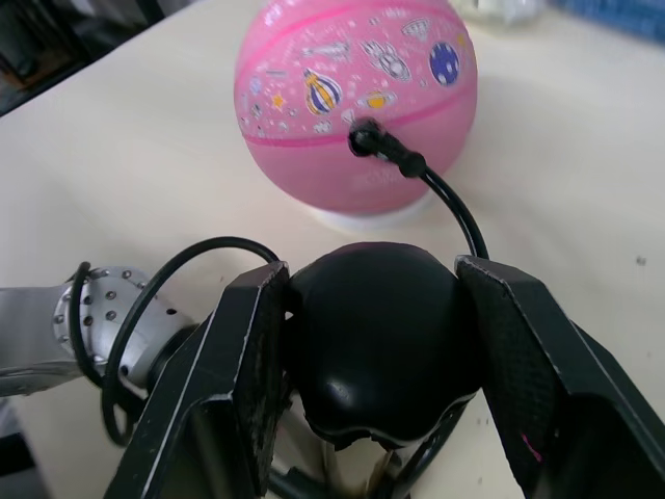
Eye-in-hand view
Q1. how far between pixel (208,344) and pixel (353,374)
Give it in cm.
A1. 3cm

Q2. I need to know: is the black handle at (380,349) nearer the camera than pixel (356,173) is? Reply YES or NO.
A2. YES

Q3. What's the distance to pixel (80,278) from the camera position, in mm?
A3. 236mm

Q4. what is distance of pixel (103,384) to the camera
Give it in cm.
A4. 21cm

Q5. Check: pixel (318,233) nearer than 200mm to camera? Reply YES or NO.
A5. NO

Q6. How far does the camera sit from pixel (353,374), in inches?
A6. 3in

